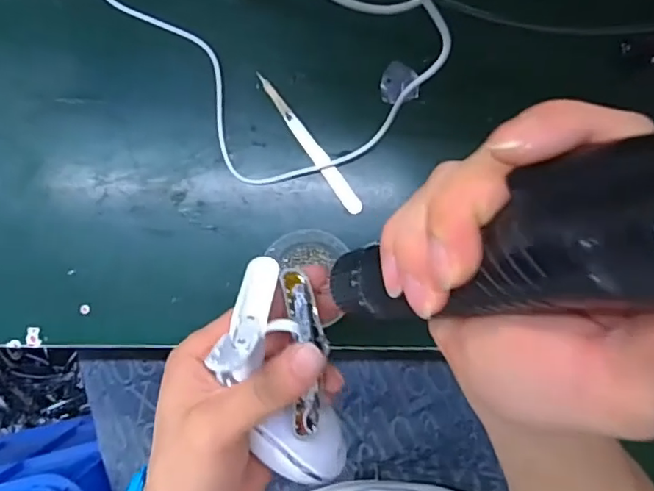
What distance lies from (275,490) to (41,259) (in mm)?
307

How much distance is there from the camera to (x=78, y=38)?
16.82 inches

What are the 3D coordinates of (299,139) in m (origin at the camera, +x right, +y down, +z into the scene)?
(-0.020, -0.079, 0.418)

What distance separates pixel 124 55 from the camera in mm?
427

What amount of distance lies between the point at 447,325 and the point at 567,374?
0.186ft

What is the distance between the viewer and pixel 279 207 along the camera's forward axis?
1.382ft

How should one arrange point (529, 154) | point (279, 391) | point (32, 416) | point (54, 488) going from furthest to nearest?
point (32, 416), point (54, 488), point (279, 391), point (529, 154)

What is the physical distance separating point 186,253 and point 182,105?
0.11 meters

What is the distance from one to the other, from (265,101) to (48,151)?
6.60 inches

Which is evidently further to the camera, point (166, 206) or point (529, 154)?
point (166, 206)

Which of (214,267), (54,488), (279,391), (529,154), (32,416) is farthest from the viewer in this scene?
(32,416)

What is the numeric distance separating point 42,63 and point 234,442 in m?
0.33

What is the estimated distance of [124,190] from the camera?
16.68 inches

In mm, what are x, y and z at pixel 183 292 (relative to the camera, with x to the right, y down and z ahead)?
(-105, 34, 419)

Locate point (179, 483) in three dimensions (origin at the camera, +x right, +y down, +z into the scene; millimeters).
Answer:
(-70, 113, 279)

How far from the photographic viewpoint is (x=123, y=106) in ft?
1.41

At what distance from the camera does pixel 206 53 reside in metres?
0.42

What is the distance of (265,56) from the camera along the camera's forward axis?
419 millimetres

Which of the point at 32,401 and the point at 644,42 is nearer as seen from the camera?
the point at 644,42

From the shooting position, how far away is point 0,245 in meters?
0.42

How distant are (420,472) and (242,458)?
0.30m

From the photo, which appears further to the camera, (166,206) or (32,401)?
(32,401)

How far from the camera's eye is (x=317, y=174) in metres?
0.42
